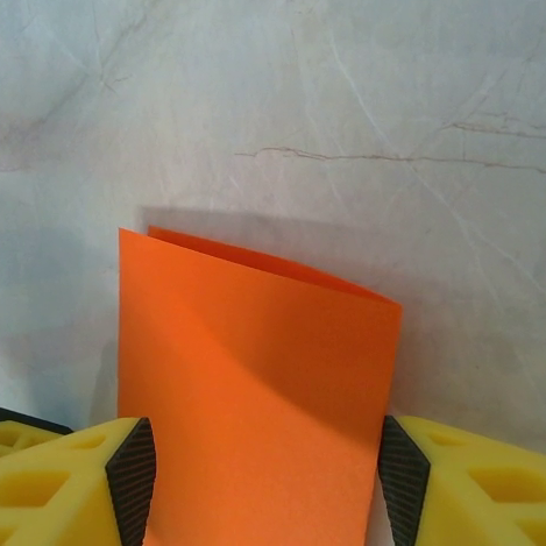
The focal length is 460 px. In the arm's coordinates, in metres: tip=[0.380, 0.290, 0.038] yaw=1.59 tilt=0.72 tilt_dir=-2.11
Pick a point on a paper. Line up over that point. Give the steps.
Paper: pixel (259, 371)
Spot straight below the gripper: (309, 413)
Gap right in the picture ≈ -0.015 m
Gap up in the picture ≈ 0.007 m
Picture right, in the arm's axes = (cos(yaw), sin(yaw)) = (cos(1.59), sin(1.59)) = (-0.019, 1.000)
Picture up, in the arm's axes = (-sin(yaw), cos(yaw)) = (-1.000, -0.019)
Move = gap right × picture right + gap up × picture up = -0.015 × (-0.019, 1.000) + 0.007 × (-1.000, -0.019) = (-0.007, -0.015) m
Goal = tip + move = (0.380, 0.290) + (-0.007, -0.015) = (0.373, 0.275) m
Distance to move = √((-0.007)² + (-0.015)²) = 0.017 m
Lined up to begin with (within 0.02 m)? 0.017 < 0.02, so yes
